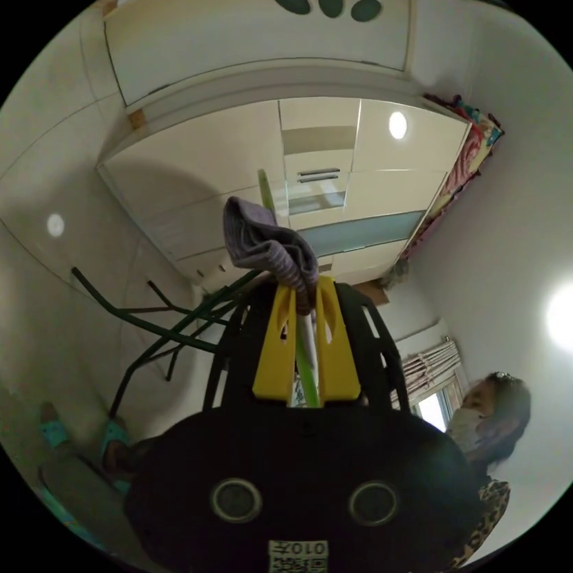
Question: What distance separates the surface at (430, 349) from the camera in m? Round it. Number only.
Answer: 3.0

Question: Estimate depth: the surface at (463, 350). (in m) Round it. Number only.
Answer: 2.6

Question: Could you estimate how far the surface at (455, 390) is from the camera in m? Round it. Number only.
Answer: 2.7

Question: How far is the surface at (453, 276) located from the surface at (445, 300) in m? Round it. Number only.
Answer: 0.6

